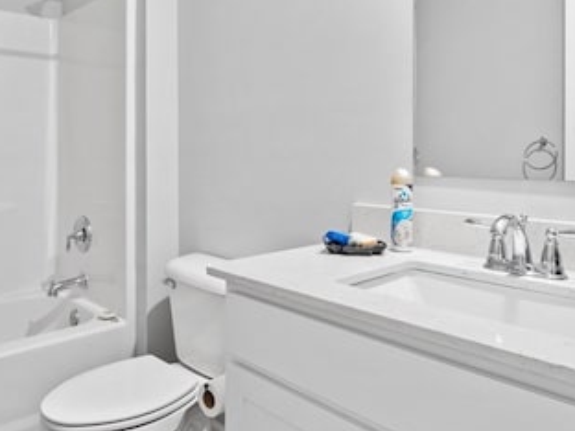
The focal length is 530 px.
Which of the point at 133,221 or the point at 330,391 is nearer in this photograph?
the point at 330,391

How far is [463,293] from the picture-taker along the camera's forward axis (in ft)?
3.81

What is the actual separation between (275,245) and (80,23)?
4.78 feet

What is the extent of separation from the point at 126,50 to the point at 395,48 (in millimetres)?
1130

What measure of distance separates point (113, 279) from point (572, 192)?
66.1 inches

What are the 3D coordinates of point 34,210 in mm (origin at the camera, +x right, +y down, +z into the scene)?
(-1217, -23, 2464)

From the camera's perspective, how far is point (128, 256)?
2.10 m

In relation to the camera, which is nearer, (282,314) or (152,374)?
(282,314)

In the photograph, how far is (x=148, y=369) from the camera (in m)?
1.71

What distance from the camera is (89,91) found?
2298 millimetres

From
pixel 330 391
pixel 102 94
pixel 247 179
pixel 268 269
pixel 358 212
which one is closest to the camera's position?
pixel 330 391

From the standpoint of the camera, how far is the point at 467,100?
1.32 metres

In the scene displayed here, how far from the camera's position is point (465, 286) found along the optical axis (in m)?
1.16

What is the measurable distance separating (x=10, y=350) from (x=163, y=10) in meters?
1.37

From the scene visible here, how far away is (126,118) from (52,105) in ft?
2.29

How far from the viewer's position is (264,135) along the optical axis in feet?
5.85

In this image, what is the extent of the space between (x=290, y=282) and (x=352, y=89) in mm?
735

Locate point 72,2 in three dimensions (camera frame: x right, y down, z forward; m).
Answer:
(-1.06, -1.04, 2.45)

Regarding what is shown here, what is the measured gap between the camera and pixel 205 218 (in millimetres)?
2046

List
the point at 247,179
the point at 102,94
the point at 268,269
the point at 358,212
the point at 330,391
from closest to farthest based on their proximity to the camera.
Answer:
the point at 330,391
the point at 268,269
the point at 358,212
the point at 247,179
the point at 102,94

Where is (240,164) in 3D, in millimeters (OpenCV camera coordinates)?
(-172, -183, 1881)

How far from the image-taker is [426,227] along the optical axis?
1.39 m

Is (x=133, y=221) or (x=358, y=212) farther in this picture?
(x=133, y=221)
